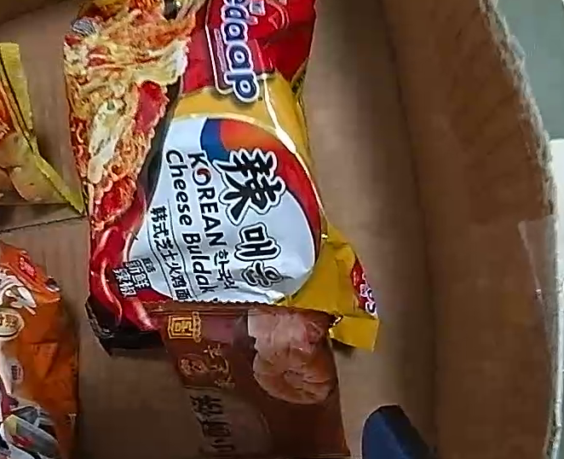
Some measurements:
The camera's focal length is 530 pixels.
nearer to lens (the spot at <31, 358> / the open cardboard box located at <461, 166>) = open cardboard box located at <461, 166>
